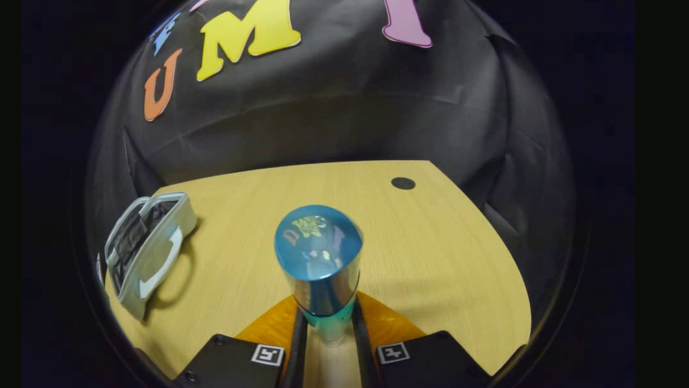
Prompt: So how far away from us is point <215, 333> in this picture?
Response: 14.5 cm

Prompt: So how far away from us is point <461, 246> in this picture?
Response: 26.1 cm

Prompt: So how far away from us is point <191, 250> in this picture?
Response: 27.0 cm

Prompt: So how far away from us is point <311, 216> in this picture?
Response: 8.1 cm

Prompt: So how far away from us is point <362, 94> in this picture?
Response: 45.2 cm

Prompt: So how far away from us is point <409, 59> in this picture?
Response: 39.3 cm

